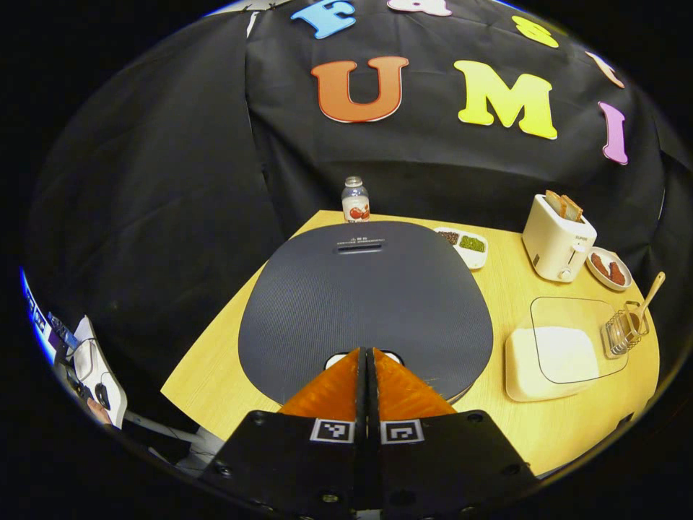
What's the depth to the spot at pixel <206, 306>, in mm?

801 mm

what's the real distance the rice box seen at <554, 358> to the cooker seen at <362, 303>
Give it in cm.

33.1 cm

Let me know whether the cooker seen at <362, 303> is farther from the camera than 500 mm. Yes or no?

no

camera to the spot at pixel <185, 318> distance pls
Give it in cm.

72.7 cm

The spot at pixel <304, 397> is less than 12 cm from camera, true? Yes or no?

yes

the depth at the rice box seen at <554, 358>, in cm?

21.3 cm

